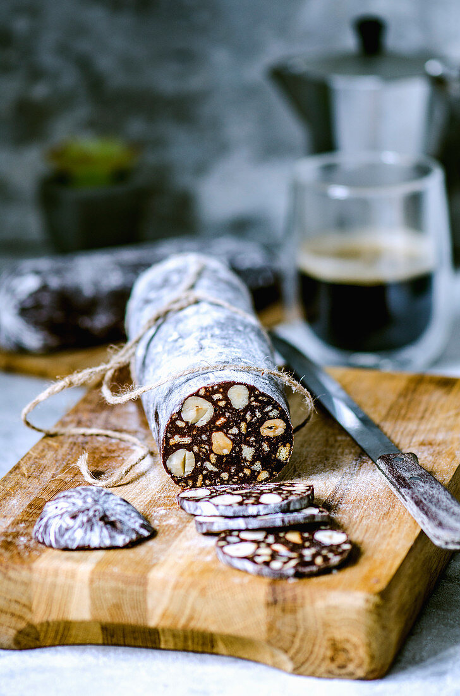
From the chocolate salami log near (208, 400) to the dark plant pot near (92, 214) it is 289 millimeters.
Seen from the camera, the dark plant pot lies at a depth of 685 millimeters.
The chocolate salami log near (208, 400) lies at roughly 423 millimeters from the camera.
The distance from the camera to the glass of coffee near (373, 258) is 555 millimeters.
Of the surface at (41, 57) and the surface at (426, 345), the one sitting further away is the surface at (41, 57).
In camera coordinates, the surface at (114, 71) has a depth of 756 millimeters.
